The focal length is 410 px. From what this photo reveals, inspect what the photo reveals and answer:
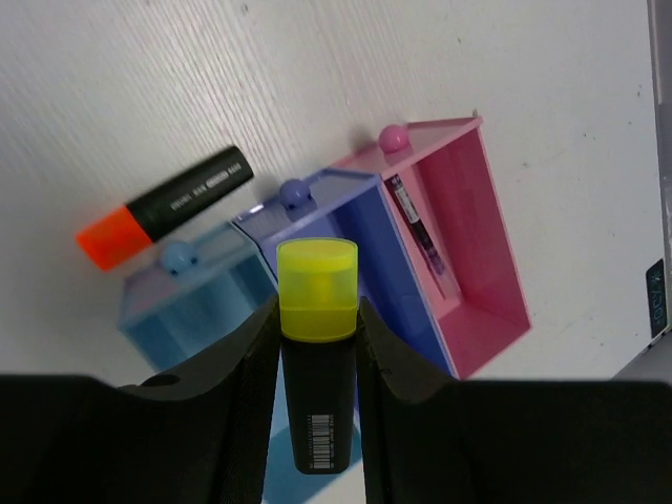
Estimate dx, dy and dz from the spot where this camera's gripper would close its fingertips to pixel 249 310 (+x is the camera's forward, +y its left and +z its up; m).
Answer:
(0.135, 0.054, -0.019)

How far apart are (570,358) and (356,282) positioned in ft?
1.403

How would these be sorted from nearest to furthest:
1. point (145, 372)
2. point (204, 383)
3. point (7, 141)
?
point (204, 383)
point (7, 141)
point (145, 372)

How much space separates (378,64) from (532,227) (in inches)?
8.39

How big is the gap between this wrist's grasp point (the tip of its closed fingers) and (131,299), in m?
0.117

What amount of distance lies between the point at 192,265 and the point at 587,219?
38.6 centimetres

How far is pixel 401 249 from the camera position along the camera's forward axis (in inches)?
9.52

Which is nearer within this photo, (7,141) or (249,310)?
(7,141)

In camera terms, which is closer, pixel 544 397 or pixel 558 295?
pixel 544 397

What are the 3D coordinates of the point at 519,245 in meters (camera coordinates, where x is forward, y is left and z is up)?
(0.382, -0.171, 0.012)

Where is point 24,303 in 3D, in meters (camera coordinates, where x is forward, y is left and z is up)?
(0.231, 0.177, -0.026)

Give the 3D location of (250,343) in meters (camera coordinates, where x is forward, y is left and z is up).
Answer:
(0.097, 0.020, -0.020)

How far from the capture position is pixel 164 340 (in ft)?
0.812

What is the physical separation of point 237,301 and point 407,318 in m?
0.121

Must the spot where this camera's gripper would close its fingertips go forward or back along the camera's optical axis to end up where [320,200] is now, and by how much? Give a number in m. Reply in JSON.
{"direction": "forward", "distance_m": 0.076}

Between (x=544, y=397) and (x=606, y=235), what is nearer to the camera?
(x=544, y=397)

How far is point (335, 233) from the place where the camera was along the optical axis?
0.296 metres

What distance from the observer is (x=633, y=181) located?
429mm

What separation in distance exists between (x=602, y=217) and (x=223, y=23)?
40.1 cm

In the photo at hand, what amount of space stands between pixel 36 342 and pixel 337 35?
264 millimetres

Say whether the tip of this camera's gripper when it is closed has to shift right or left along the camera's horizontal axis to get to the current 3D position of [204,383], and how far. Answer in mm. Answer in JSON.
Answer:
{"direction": "left", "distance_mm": 17}

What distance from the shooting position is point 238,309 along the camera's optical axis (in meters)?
0.281

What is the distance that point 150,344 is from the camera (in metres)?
0.215

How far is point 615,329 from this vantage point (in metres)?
0.486

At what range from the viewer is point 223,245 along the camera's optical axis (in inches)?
8.95

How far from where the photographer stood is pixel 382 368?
0.273 ft

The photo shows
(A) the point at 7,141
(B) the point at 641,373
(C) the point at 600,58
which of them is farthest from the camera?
(B) the point at 641,373
